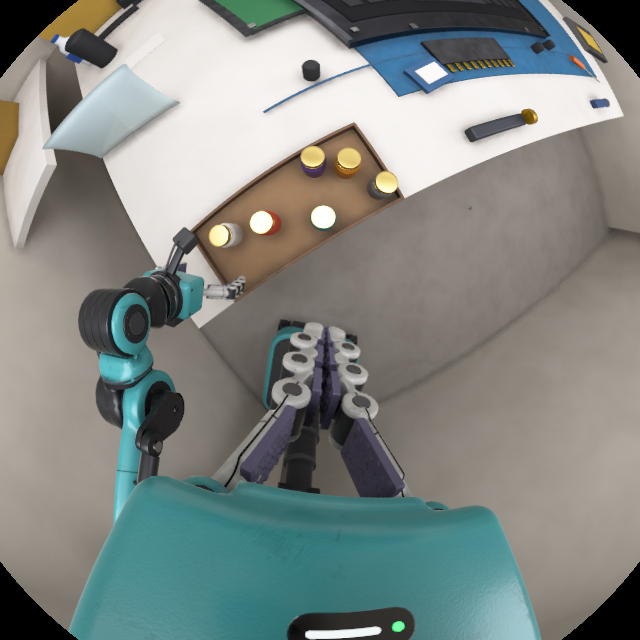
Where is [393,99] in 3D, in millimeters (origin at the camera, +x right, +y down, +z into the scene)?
(186, -557, 409)

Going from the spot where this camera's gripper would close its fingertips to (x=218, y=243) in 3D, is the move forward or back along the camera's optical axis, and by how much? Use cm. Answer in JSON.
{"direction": "forward", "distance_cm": 31.4}

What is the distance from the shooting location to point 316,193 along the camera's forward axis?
50.5 centimetres

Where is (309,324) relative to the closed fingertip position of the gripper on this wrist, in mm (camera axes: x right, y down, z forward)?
(-8, -17, 5)

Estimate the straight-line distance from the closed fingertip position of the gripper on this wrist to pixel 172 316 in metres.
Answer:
0.229

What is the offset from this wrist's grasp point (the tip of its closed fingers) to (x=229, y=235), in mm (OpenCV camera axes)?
(-192, -198, 315)

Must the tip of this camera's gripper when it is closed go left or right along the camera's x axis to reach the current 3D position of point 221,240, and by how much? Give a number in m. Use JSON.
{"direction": "left", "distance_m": 0.208}

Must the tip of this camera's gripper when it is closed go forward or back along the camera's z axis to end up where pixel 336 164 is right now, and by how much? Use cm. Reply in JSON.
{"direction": "forward", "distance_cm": 28.1}

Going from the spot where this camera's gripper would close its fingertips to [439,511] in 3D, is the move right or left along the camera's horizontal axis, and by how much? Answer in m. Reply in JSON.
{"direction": "right", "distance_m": 0.026}

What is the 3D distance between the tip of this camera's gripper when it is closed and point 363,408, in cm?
6.5

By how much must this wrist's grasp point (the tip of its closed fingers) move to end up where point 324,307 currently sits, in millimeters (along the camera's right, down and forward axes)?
(25, -91, 1235)

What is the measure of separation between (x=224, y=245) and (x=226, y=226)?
4.2 cm

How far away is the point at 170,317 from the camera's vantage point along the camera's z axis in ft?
0.863

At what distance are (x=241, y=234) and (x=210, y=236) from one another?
0.087 metres

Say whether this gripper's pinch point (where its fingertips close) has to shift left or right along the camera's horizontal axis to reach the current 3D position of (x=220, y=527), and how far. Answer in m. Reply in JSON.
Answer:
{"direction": "left", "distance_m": 0.017}

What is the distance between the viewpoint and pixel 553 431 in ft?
2.145

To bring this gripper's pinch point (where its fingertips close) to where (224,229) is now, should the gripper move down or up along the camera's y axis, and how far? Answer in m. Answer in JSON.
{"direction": "up", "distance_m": 0.208}

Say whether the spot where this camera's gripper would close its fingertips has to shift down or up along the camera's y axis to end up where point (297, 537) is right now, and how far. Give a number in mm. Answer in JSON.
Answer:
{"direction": "down", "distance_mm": 16}

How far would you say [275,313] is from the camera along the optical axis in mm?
1400

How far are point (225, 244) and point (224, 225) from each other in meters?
0.042
